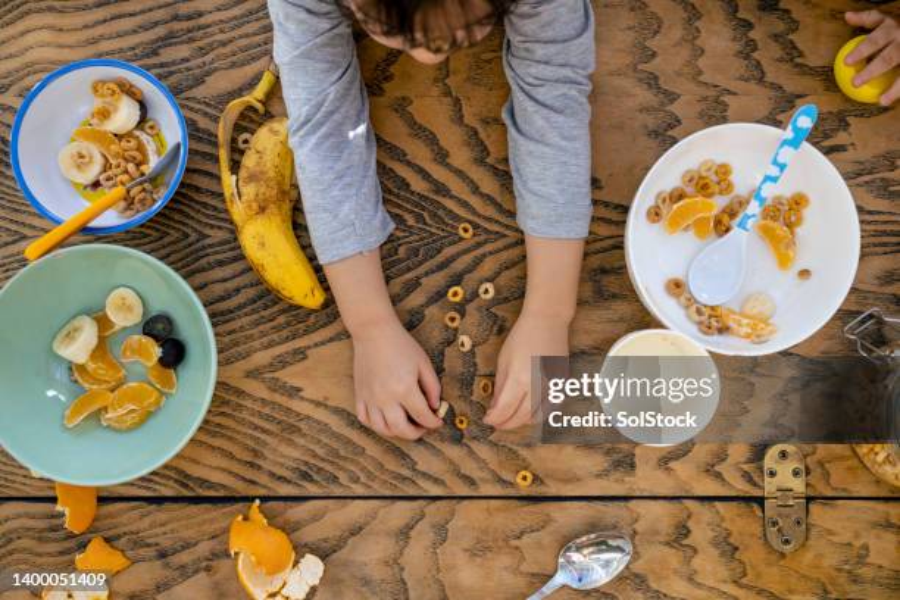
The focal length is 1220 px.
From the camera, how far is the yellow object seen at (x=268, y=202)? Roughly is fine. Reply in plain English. From the lens, the yellow object seen at (x=268, y=202) is about 84cm away.
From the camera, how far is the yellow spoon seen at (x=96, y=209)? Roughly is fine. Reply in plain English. From the viewpoint of this photo, the yellow spoon seen at (x=96, y=209) is 83cm away.
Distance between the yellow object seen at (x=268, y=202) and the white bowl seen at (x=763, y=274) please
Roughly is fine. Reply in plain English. In the real scene, the yellow object seen at (x=268, y=202) and the white bowl seen at (x=763, y=274) are separated by 35cm, point to point.
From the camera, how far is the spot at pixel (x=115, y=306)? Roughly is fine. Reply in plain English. The spot at pixel (x=115, y=306) appears at a camera distance of 84cm.
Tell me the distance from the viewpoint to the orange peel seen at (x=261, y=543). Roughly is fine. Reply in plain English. In camera coordinates, the orange peel seen at (x=261, y=543) has a depth of 84cm.
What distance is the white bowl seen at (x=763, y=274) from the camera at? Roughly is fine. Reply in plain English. The white bowl seen at (x=763, y=274) appears at a camera distance of 85cm.
